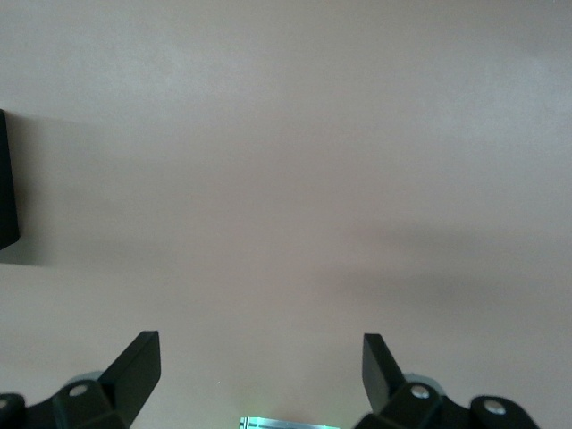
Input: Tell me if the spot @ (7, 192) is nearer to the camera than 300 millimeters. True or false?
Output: False
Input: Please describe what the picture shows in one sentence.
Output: The picture shows two black gripper fingers in the lower corners against a plain, pale surface, with a bright turquoise item partly visible at the bottom edge and a dark object at the left edge.
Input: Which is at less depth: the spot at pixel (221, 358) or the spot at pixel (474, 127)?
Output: The spot at pixel (474, 127)
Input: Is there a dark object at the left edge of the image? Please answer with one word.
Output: Yes
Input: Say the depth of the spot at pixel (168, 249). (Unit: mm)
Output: 589 millimeters
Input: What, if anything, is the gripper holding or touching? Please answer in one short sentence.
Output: The gripper does not appear to be holding or touching anything.
